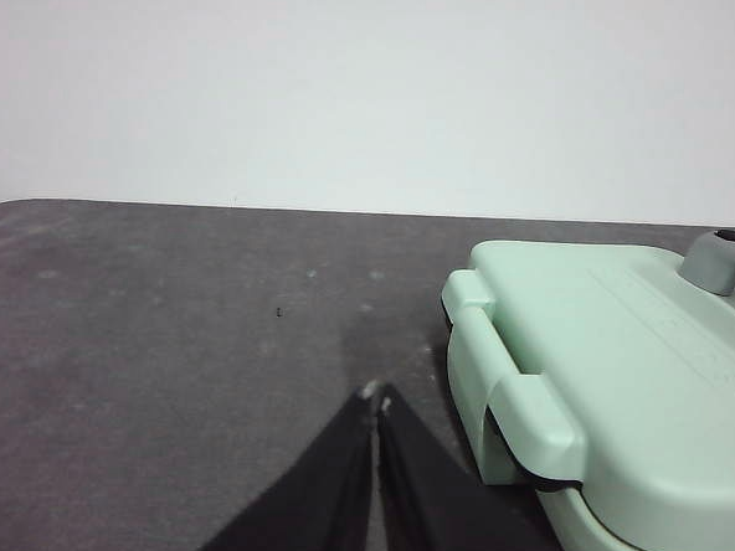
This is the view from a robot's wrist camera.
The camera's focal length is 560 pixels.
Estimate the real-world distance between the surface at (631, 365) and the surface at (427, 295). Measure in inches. 10 inches
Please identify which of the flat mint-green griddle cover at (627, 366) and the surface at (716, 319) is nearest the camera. the flat mint-green griddle cover at (627, 366)
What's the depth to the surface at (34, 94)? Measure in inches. 25 inches
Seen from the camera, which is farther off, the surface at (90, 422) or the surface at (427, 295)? the surface at (427, 295)
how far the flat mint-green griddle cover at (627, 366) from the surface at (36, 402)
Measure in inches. 13 inches
